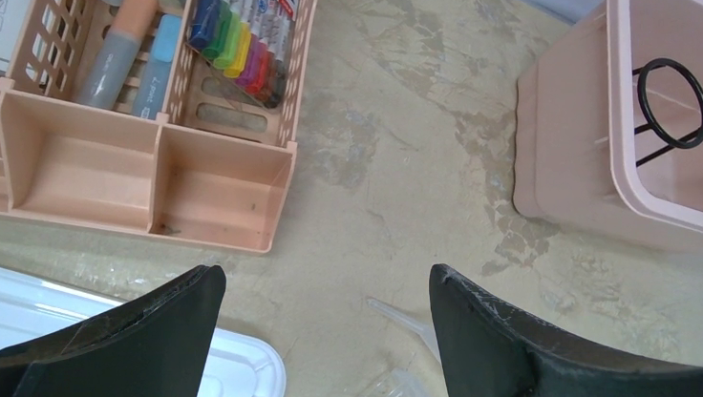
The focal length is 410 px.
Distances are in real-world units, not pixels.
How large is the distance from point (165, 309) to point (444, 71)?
400 mm

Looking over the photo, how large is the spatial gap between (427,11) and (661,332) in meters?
0.446

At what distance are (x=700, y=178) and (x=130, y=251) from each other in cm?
61.4

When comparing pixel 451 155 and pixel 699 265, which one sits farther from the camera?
pixel 699 265

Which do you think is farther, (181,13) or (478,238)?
(478,238)

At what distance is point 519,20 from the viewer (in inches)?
19.26

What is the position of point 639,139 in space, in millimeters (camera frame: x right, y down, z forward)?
(357, -73, 511)

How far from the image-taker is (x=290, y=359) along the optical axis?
1.060 feet

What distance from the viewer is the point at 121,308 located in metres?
0.096

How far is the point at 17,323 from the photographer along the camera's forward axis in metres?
0.264

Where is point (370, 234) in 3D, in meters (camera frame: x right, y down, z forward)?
(0.016, 0.032, 0.368)

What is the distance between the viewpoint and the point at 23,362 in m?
0.059

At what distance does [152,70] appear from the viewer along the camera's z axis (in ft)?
1.028

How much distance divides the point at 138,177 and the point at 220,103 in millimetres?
95

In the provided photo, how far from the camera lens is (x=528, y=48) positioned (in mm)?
485

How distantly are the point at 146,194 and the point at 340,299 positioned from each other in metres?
0.173

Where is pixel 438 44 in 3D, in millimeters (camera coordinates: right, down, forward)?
(93, -164, 441)

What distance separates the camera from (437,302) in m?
0.136

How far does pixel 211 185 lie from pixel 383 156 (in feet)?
0.519

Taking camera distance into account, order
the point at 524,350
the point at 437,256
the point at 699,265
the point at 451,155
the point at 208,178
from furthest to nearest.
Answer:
the point at 699,265
the point at 451,155
the point at 437,256
the point at 208,178
the point at 524,350

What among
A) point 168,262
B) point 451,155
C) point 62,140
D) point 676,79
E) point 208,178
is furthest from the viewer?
point 676,79

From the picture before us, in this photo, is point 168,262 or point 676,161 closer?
point 168,262

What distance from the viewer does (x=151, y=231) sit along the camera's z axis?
275mm
